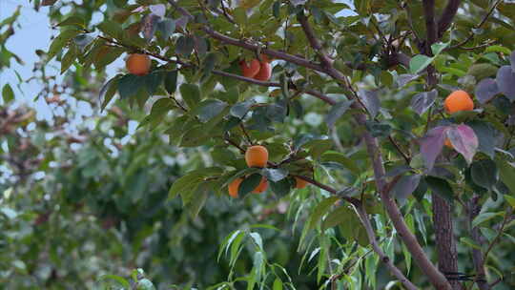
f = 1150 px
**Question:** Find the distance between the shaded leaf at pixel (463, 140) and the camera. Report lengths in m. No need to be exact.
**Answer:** 2.4

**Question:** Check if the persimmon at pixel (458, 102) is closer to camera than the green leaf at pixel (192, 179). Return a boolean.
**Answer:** true

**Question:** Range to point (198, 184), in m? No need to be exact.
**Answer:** 3.0

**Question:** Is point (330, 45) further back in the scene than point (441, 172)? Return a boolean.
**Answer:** true

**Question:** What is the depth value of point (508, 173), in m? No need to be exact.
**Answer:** 2.7

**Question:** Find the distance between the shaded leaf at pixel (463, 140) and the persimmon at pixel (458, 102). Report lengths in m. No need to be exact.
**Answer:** 0.2

